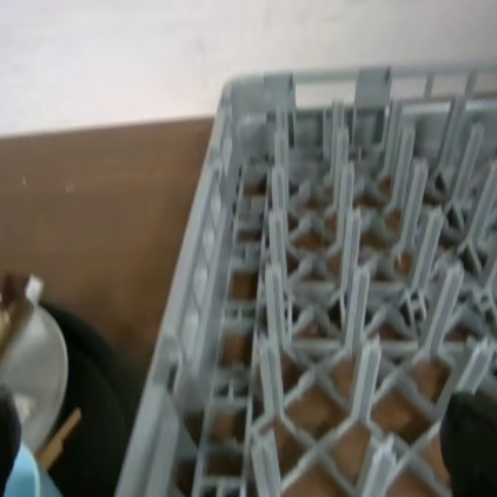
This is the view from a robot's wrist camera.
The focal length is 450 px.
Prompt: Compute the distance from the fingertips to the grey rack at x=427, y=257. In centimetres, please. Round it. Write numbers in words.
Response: twenty-eight centimetres

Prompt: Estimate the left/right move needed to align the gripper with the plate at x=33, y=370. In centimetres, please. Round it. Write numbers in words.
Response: fifteen centimetres left

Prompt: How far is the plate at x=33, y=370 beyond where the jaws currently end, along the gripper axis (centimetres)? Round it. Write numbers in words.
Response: twenty centimetres

